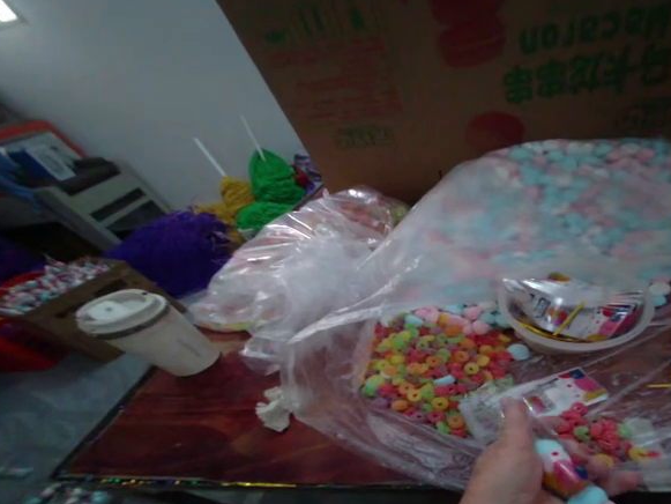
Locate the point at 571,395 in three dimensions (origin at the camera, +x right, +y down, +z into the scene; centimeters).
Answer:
(23.1, 18.8, 29.9)

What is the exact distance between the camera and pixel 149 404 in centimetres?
51.7

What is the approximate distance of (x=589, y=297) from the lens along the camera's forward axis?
1.186 ft

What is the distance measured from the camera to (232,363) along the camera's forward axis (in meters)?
0.55

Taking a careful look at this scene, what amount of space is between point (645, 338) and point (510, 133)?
489 millimetres

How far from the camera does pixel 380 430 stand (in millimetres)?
350

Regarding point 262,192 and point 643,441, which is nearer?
point 643,441

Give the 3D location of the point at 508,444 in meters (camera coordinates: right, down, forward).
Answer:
(0.110, 0.168, 0.199)

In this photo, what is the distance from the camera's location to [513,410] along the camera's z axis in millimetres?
229

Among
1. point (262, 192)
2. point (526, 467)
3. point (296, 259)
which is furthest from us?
point (262, 192)

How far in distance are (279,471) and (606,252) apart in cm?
54.1

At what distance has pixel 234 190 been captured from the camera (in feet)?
7.34

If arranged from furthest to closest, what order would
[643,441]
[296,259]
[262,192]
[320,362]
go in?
[262,192]
[296,259]
[320,362]
[643,441]

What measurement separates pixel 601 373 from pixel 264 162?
2033 mm

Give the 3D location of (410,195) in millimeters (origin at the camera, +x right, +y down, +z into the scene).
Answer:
(153, -146, 775)

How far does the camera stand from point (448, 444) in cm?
30.3

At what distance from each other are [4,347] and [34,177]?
3.675 feet

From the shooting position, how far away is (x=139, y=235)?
2.32m

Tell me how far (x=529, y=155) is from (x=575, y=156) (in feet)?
0.22

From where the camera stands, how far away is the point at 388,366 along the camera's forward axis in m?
0.41

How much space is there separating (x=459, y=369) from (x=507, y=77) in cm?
55.5

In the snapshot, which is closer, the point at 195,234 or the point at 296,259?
the point at 296,259

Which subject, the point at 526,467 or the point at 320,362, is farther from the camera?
the point at 320,362
